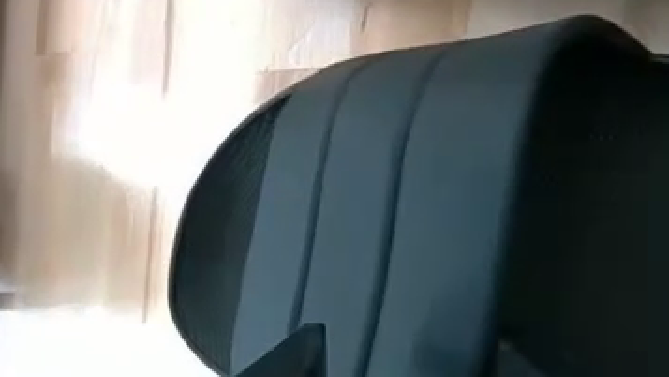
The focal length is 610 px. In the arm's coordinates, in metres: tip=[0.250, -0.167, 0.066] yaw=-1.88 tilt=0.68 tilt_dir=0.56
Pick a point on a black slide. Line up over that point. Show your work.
Black slide: pixel (658, 218)
Going straight down, the gripper lands at: (419, 348)
Error right in the picture: about 0.037 m
Error up in the picture: about 0.025 m
Picture right, in the arm's axes = (cos(yaw), sin(yaw)) = (cos(-1.88), sin(-1.88)) = (-0.304, -0.953)
Picture up, in the arm's axes = (-sin(yaw), cos(yaw)) = (0.953, -0.304)
Move = error right * picture right + error up * picture up = 0.037 * (-0.304, -0.953) + 0.025 * (0.953, -0.304) = (0.013, -0.043) m
New position = tip + move = (0.250, -0.167) + (0.013, -0.043) = (0.263, -0.210) m
Length of the move = sqrt(0.013^2 + (-0.043)^2) = 0.045 m
Lined up before moving (within 0.02 m)? 0.045 >= 0.02, so no
